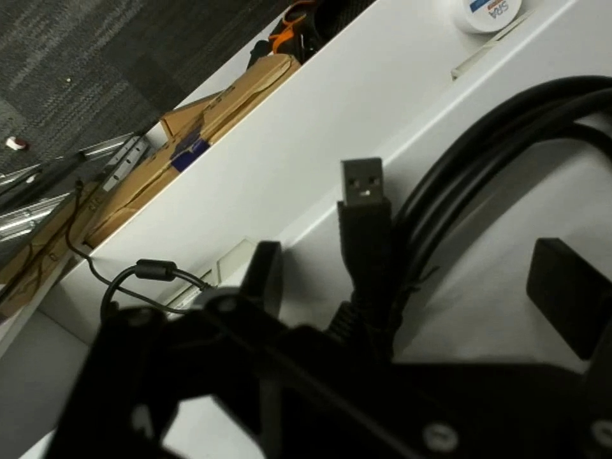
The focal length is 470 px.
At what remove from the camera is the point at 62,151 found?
1.386 metres

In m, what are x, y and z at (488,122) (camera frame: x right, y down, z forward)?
(0.056, -0.033, 0.143)

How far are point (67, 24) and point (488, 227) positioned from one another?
1.438 meters

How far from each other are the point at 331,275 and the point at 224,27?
53.69 inches

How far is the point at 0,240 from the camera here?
630 millimetres

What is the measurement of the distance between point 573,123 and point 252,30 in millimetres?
1366

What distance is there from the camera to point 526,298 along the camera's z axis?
6.86 inches

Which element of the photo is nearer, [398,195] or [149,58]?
[398,195]

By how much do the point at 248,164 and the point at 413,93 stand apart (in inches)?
6.98

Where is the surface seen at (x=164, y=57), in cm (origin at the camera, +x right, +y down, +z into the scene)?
(-40.4, -49.3, 135.9)

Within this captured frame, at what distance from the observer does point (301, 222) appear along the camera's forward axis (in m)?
0.166

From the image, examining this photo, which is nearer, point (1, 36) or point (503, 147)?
point (503, 147)

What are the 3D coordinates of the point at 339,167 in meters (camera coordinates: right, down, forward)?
(0.034, -0.062, 0.473)

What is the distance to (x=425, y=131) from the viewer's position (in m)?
0.152

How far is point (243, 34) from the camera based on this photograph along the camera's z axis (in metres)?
1.377

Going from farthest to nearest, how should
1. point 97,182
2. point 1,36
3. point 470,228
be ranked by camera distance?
point 1,36, point 97,182, point 470,228

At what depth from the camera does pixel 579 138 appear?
0.499 ft

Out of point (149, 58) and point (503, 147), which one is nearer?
point (503, 147)

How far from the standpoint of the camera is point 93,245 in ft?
1.850

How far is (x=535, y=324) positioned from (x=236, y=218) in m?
0.335

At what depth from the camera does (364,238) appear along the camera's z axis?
0.138 metres

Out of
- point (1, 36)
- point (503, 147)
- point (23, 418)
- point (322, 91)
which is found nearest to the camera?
point (503, 147)

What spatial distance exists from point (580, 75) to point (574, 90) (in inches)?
0.47
